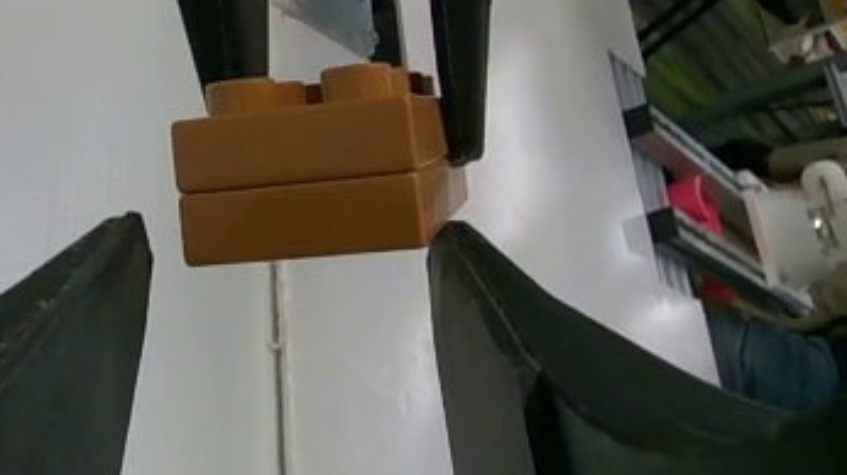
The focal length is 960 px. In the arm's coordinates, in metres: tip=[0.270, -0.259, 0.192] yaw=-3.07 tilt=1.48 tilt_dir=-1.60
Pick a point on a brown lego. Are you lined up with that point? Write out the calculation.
Brown lego: pixel (326, 170)
Going straight down, the gripper lands at: (284, 243)
Error right in the image ≈ -0.017 m, after correcting for the viewing angle (in raw pixels, the point is right of the landing spot)
Error up in the image ≈ -0.004 m
Image right, in the arm's axes = (cos(yaw), sin(yaw)) = (cos(-3.07), sin(-3.07)) = (-0.997, -0.072)
Image up, in the arm's axes = (-sin(yaw), cos(yaw)) = (0.072, -0.997)
Move = error right · image right + error up · image up = -0.017 · (-0.997, -0.072) + (-0.004) · (0.072, -0.997) = (0.017, 0.005) m
Target = tip + move = (0.270, -0.259) + (0.017, 0.005) = (0.287, -0.254) m
Distance to move = √(0.017² + 0.005²) = 0.018 m
Lined up (within 0.02 m)? 0.018 < 0.02, so yes
